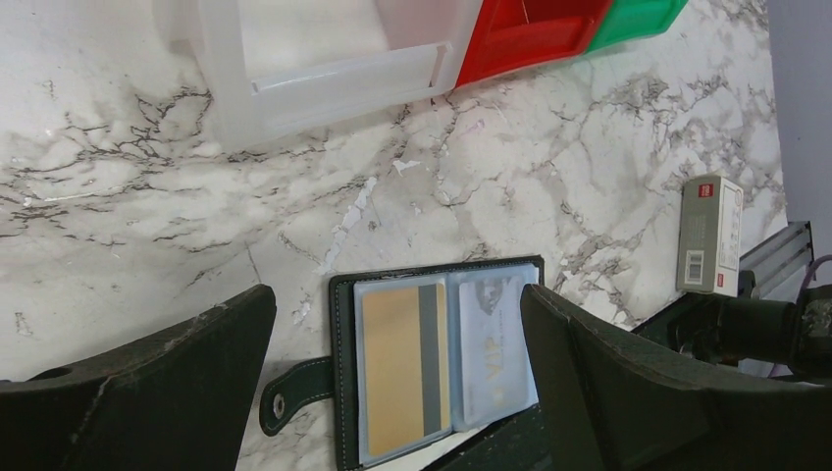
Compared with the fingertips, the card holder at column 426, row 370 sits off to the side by 1.1 cm right.
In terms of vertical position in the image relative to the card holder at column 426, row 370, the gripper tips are further up.
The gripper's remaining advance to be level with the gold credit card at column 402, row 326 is 3.1 cm.
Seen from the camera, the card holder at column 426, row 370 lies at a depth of 24.0 cm.
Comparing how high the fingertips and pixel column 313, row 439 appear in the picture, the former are higher.
